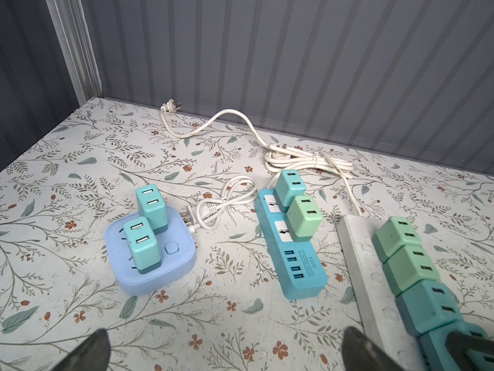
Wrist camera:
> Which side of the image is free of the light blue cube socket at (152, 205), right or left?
Right
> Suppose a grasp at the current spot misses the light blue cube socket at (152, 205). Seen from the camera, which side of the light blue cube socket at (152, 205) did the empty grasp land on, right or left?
Right
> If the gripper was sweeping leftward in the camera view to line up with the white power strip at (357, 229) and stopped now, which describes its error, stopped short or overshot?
Overshot
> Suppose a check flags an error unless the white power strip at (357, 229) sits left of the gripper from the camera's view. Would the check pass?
No
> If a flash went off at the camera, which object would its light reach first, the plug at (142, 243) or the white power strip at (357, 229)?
The plug
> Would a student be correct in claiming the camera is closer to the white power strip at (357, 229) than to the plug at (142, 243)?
No
